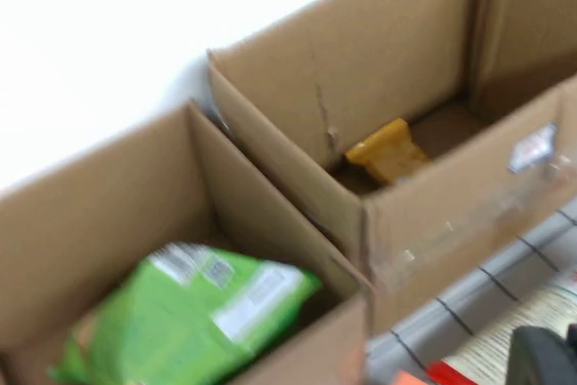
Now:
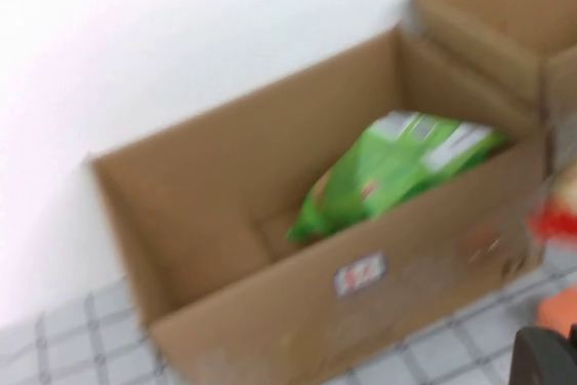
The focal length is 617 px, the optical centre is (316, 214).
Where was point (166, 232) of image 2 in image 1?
out of view
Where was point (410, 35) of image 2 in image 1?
[203, 120]
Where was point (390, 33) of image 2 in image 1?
[179, 113]
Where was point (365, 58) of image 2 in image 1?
[145, 148]
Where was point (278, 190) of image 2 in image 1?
[37, 312]
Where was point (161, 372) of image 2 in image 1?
out of view
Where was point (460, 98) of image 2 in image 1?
[267, 215]
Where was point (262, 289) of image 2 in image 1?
out of view
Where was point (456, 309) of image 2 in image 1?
out of view
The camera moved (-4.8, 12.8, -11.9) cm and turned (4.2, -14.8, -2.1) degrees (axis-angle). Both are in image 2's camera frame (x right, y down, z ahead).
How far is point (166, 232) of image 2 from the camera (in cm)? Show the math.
Match in image 1: out of view, so can't triangulate
Depth ≈ 59.5 cm
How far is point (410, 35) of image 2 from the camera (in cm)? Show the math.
Match in image 1: (203, 120)
Lens distortion: small
Without the rotation = (203, 120) rotated by (-4.2, 14.8, 2.1) degrees = (367, 166)
Disparity in y = 166 - 35 = 131 px
Pixels from centre = 166 - 214 = -48 px
Depth = (focal length × move down - pixels from centre × move ahead) / disparity = (617 × 12.8 - (-48) × (-11.9)) / 131 = (7897.6 - 571.2) / 131 = 7326.4 / 131 = 55.9 cm
